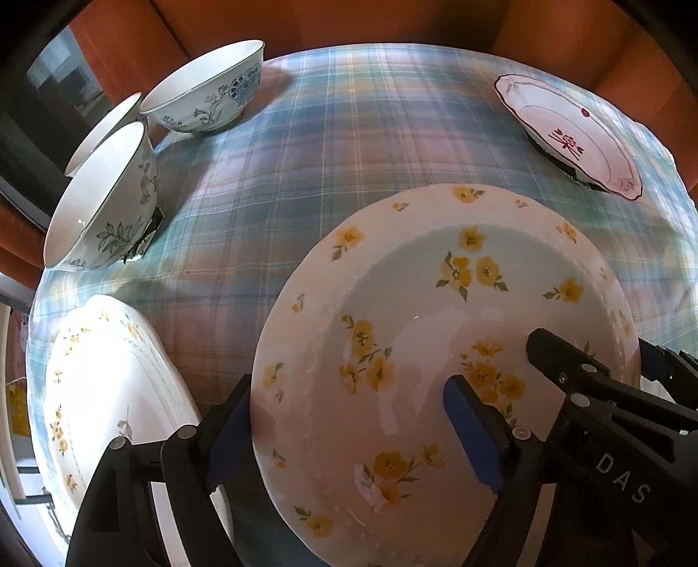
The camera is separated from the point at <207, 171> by 17.9 centimeters.
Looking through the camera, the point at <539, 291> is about 11.6 centimeters away.
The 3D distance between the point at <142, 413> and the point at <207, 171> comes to 19.0 centimeters.
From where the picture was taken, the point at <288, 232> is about 15.4 centimeters away.
